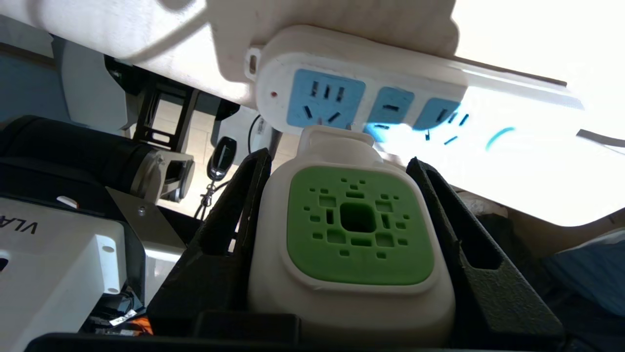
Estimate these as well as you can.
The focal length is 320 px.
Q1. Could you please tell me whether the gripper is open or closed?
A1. Closed around an object

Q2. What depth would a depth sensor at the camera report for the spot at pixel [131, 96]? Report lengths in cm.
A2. 87.3 cm

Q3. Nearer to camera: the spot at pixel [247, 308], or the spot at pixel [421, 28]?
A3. the spot at pixel [247, 308]

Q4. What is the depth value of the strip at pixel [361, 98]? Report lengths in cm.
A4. 16.6 cm

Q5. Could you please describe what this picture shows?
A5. A black gripper holds a white object with a green patterned face in front of a white power strip with blue socket panels on a pale table, with various equipment around the edges.

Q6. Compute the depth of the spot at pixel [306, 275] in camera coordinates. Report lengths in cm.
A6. 7.3 cm

